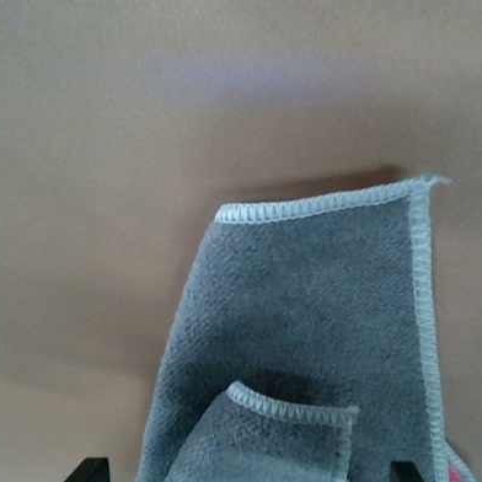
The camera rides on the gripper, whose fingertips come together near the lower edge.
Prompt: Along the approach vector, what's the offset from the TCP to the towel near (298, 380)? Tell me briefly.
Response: Approximately 1.9 cm.

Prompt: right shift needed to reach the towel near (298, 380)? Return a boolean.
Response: True

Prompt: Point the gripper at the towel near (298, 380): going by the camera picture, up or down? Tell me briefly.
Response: The answer is up.

